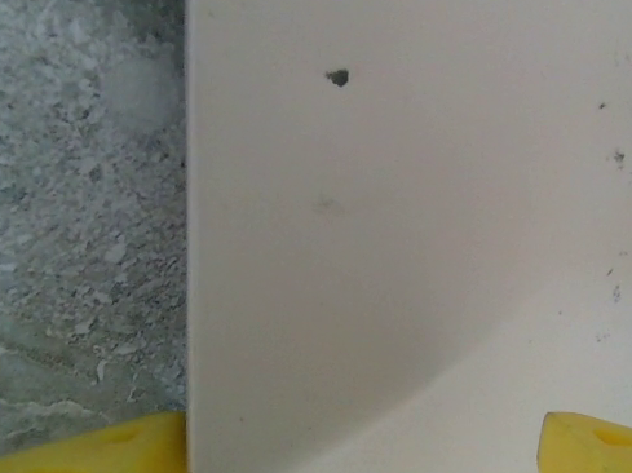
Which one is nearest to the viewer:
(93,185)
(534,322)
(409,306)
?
(93,185)

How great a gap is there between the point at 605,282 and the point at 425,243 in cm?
7.3

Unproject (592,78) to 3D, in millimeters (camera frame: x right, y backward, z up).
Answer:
(70, -123, 40)

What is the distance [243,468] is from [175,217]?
5.0cm

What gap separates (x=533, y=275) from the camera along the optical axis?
127 mm

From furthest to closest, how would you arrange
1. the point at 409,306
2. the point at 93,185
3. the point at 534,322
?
1. the point at 534,322
2. the point at 409,306
3. the point at 93,185

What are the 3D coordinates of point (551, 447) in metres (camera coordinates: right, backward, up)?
(0.041, -0.083, -0.037)

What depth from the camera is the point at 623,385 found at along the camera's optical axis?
0.164 metres

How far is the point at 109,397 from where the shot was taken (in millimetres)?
92

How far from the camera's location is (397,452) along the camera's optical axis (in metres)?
0.118

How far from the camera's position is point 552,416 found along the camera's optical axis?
0.083 meters

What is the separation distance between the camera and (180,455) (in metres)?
0.089

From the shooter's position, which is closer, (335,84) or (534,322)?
(335,84)

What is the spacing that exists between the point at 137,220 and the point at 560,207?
0.331ft

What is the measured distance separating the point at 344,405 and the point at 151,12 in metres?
0.083

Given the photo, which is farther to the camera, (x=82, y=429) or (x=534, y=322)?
(x=534, y=322)

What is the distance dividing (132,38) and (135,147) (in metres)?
0.017

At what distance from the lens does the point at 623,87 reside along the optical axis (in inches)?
5.08

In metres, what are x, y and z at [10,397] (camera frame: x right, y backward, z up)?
(-0.049, -0.085, -0.026)

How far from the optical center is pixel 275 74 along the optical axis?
0.288 feet

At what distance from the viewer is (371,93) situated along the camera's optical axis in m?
0.096

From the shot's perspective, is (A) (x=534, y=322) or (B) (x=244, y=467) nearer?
(B) (x=244, y=467)

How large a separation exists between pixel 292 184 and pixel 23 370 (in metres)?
0.054
